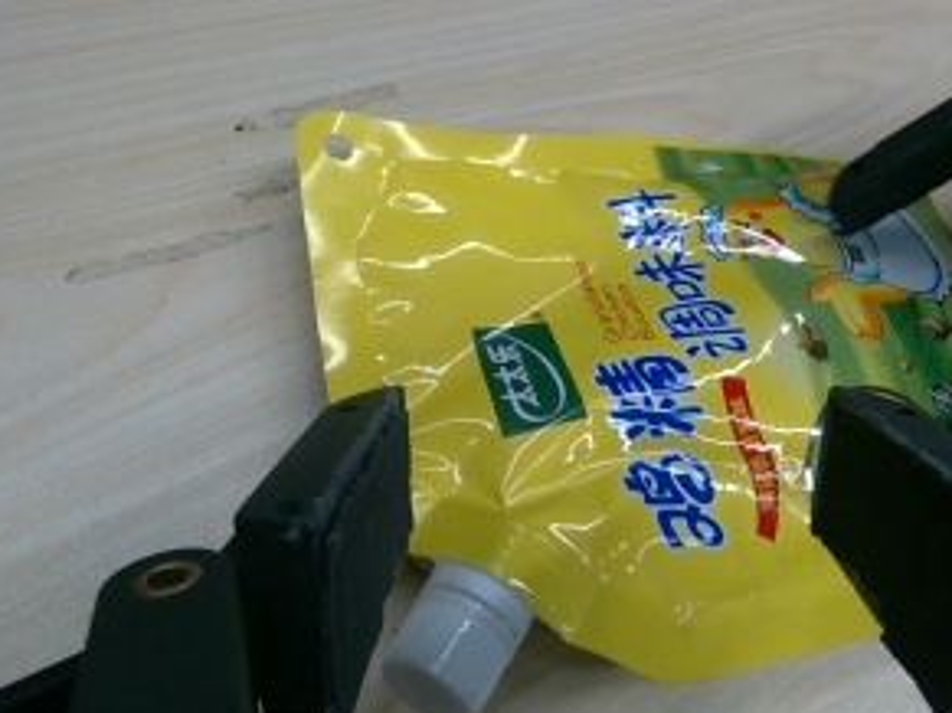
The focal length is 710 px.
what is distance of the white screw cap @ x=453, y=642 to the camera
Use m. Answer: 0.127 metres
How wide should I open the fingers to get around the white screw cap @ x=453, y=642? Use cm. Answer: 2.0 centimetres
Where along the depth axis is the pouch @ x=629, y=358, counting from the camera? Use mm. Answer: 164 millimetres
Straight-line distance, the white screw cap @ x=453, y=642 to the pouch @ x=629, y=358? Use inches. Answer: 2.9 inches
